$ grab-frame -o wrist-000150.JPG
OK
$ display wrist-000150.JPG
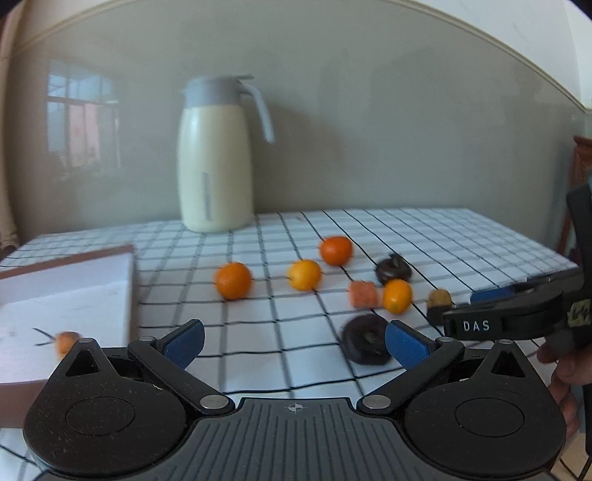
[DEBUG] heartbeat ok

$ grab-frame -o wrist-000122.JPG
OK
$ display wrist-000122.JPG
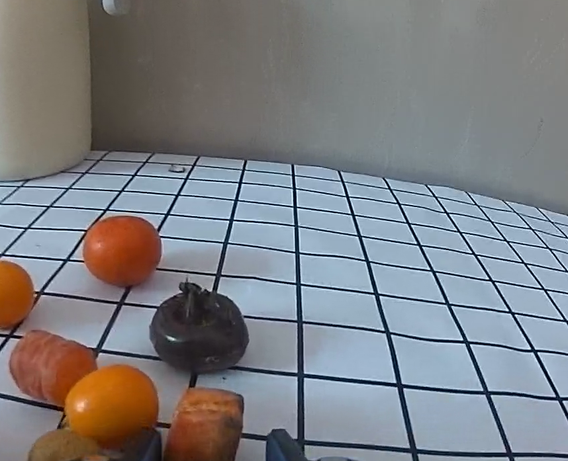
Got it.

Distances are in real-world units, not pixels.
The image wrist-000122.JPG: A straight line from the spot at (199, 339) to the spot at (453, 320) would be 16.0 cm long.
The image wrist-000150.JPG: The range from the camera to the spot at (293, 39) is 46.0 cm.
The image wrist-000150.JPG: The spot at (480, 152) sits 62.9 cm from the camera.
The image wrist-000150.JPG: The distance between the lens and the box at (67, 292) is 25.8 cm.
